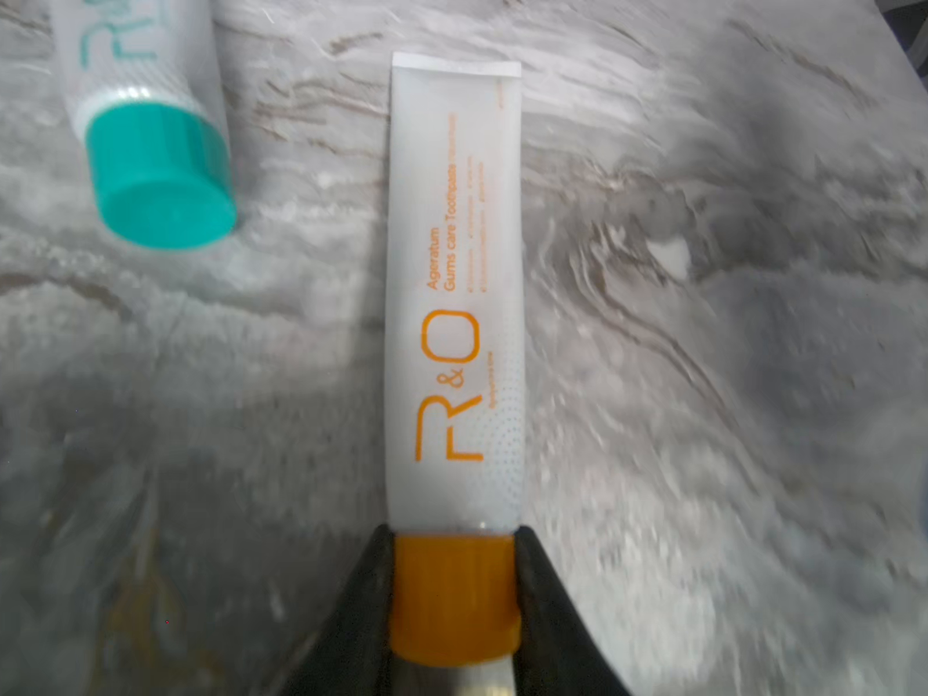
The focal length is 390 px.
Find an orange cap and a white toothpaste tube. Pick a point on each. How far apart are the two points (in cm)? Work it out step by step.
Orange cap: at (456, 612), depth ≈ 7.6 cm
White toothpaste tube: at (456, 271), depth ≈ 11.5 cm
Gap across the image ≈ 6.8 cm
Depth gap = 11.5 − 7.6 = 3.9 cm
Total distance = √(gap across the image² + depth gap²) = √(6.8² + 3.9²) = 7.8 cm
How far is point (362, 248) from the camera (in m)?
0.121
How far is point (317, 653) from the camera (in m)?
0.062
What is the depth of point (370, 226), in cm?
12.4
